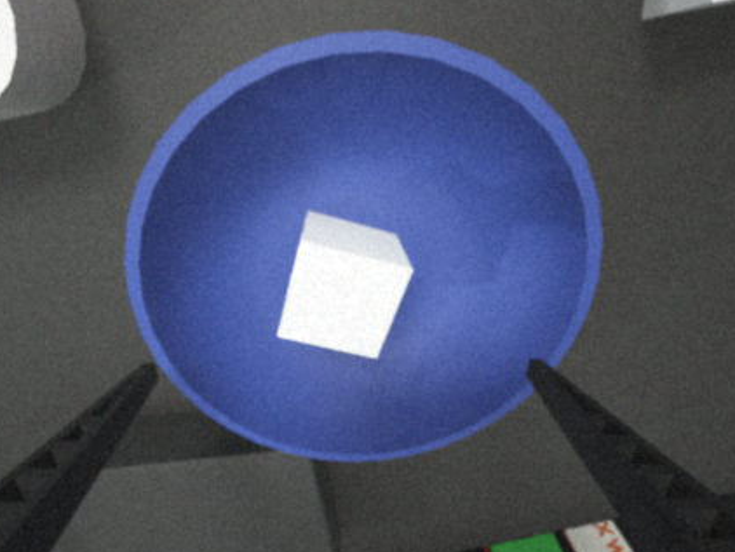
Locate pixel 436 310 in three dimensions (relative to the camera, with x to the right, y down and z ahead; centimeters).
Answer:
(2.0, 1.1, 11.7)

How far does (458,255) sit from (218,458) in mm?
97

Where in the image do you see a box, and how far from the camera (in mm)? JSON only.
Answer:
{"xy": [209, 514], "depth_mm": 122}

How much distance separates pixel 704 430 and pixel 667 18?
0.501 ft

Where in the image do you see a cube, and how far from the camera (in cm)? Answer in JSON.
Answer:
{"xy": [343, 286], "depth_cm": 8.2}

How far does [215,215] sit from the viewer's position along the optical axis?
0.298ft

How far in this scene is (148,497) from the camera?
0.380 ft

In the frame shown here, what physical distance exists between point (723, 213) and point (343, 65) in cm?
11.9

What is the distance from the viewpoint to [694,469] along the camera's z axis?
0.555 feet

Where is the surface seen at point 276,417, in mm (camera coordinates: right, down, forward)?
(-29, 43, 109)

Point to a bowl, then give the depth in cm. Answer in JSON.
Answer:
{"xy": [384, 168], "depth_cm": 9.7}

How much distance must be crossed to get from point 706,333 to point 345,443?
0.421ft

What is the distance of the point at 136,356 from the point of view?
0.392ft

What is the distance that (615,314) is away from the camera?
5.09 inches

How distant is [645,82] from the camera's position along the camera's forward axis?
9.9cm

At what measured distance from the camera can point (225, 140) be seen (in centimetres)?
7.8

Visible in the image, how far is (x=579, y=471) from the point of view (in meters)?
0.164
